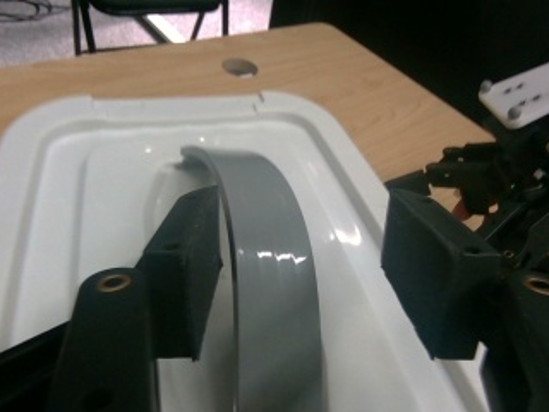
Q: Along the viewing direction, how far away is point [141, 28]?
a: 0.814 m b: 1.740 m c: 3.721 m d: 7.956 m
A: b
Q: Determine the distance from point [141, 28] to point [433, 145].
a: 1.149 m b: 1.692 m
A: b
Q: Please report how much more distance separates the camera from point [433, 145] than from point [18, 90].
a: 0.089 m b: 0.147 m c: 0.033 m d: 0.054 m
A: a
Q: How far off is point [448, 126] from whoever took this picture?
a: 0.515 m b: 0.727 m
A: a
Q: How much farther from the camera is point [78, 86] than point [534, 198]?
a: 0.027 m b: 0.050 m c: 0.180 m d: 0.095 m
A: c
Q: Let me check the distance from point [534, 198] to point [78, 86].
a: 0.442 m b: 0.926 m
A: a
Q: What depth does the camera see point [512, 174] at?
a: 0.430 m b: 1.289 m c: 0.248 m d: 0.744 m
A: c
